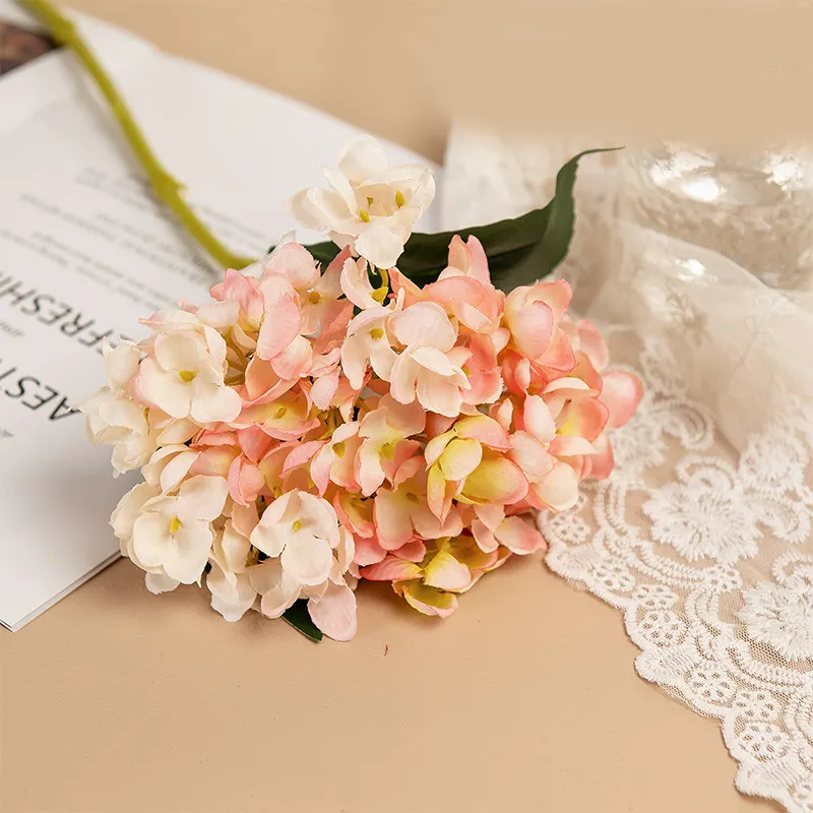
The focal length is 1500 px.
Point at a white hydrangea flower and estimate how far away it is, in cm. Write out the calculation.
Location: (174, 527)
Endpoints: (133, 560), (226, 484)
Apparent span = √((226 − 133)² + (560 − 484)²) = 120 px
Physical span ≈ 3.8 cm
Depth = focal length × physical span ÷ apparent span = 1500 × 3.8 ÷ 120 = 47.5 cm
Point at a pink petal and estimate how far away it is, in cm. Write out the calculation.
Location: (278, 327)
Endpoints: (264, 358), (292, 297)
Apparent span = √((292 − 264)² + (358 − 297)²) = 67 px
Physical span ≈ 2.1 cm
Depth = focal length × physical span ÷ apparent span = 1500 × 2.1 ÷ 67 = 47.0 cm
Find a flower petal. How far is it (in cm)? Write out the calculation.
Location: (424, 326)
Endpoints: (392, 318), (456, 334)
Apparent span = √((456 − 392)² + (334 − 318)²) = 66 px
Physical span ≈ 2.1 cm
Depth = focal length × physical span ÷ apparent span = 1500 × 2.1 ÷ 66 = 47.7 cm
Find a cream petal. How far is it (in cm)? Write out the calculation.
Location: (189, 551)
Endpoints: (178, 580), (200, 520)
Apparent span = √((200 − 178)² + (580 − 520)²) = 64 px
Physical span ≈ 2.0 cm
Depth = focal length × physical span ÷ apparent span = 1500 × 2.0 ÷ 64 = 46.9 cm
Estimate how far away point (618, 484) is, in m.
0.579
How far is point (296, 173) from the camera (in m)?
0.738
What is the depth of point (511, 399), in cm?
50.7
